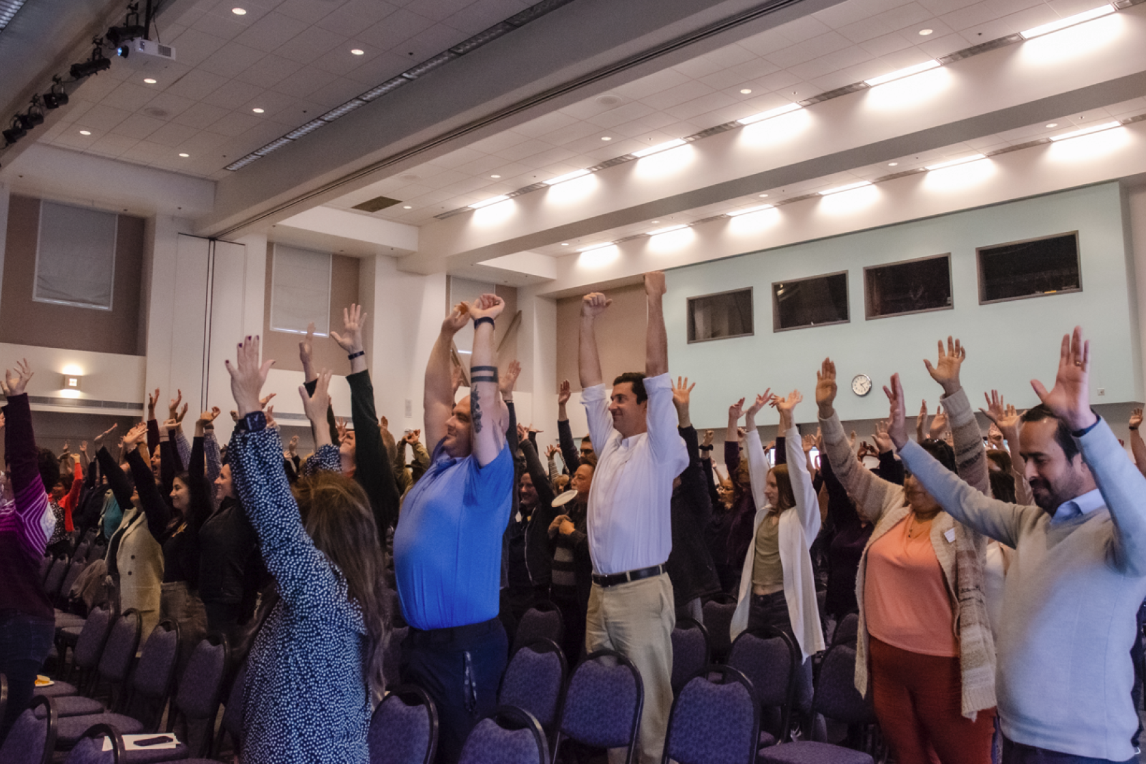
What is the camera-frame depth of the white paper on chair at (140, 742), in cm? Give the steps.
Edges: (102, 743), (178, 740)
True size parallel to the image plane ≈ 27.4 cm
Size in the image = √((178 - 102)² + (743 - 740)²) = 76 px
Focal length ≈ 890 px
Depth = focal length × true size / size in the image = 890 × 27.4 / 76 = 320.9 cm
